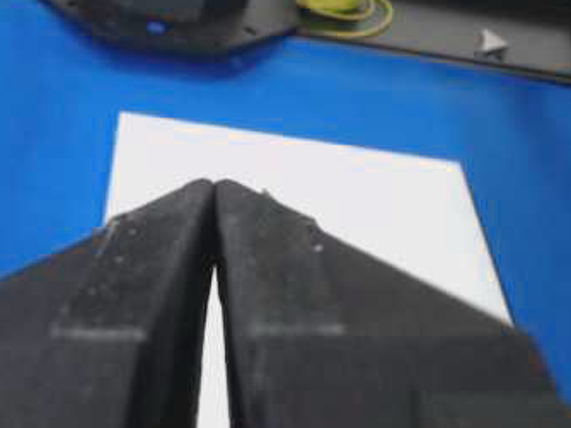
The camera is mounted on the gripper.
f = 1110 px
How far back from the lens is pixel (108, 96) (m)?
Roughly 0.714 m
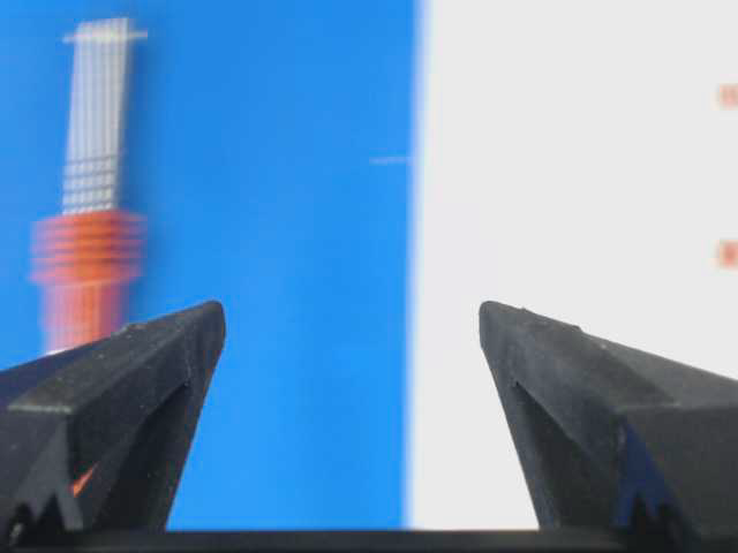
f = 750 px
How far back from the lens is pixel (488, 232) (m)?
Roughly 0.293 m
